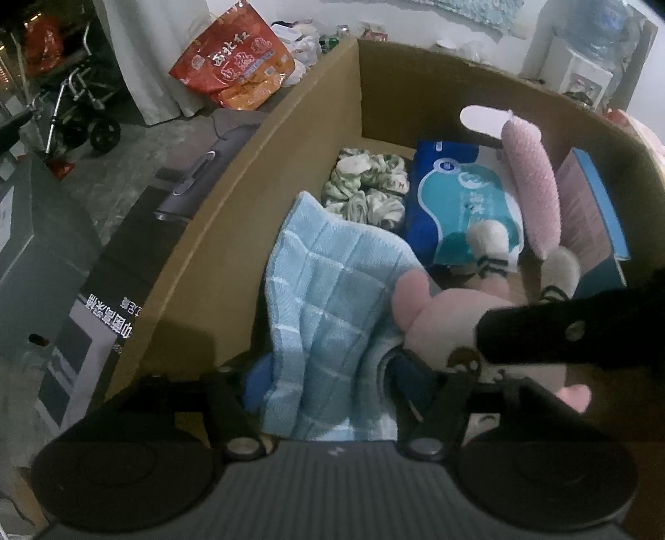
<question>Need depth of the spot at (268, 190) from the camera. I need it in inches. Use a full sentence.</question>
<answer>The camera is separated from the spot at (268, 190) by 6.3 in.</answer>
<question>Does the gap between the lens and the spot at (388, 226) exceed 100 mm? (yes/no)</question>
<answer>Yes.</answer>
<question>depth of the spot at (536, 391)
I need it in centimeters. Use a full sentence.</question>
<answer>The depth of the spot at (536, 391) is 7.9 cm.</answer>
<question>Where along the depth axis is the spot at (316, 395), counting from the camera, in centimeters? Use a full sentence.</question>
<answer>The camera sees the spot at (316, 395) at a depth of 16.6 cm.</answer>
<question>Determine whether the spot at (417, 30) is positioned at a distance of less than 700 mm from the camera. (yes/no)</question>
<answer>No.</answer>
